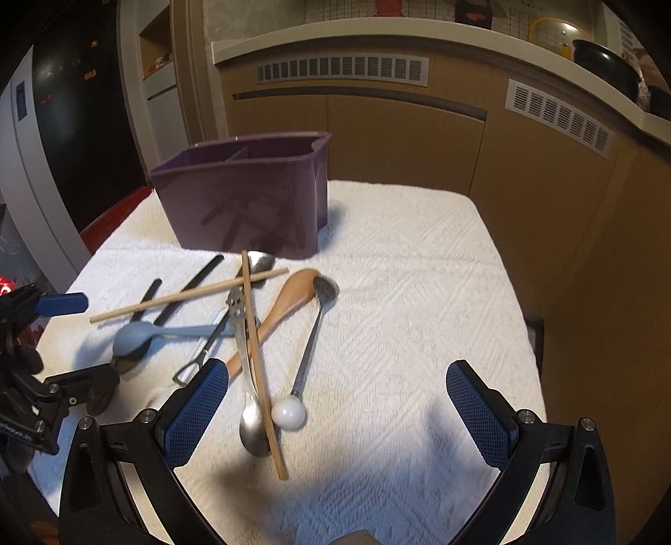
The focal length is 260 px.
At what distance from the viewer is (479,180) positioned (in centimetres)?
55.3

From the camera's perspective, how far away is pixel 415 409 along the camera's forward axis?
157 millimetres

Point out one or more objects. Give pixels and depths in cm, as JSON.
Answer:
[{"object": "light blue spoon", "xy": [134, 340], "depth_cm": 17.0}, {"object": "white towel", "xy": [420, 294], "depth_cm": 22.6}, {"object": "wooden spoon", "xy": [289, 302], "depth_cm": 21.5}, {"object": "purple divided utensil holder", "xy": [248, 201], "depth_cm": 21.6}]

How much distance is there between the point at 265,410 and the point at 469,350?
0.528 ft

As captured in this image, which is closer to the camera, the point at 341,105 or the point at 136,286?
the point at 136,286

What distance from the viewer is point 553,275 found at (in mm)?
568

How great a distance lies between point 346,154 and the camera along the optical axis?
72.3 centimetres

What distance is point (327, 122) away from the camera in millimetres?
671

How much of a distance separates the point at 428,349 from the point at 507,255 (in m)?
0.63

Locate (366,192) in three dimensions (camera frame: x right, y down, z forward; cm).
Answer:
(4.3, -13.1, 34.9)

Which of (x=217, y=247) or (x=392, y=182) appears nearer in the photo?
(x=217, y=247)

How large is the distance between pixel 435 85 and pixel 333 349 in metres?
0.63

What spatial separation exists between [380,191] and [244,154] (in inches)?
7.74

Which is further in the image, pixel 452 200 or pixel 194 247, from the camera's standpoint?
pixel 452 200

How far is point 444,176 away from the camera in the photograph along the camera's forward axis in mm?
604

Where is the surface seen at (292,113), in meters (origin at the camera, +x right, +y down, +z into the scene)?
(-0.146, -0.562, 0.707)

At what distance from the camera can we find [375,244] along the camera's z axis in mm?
274

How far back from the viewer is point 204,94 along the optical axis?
2.283 ft
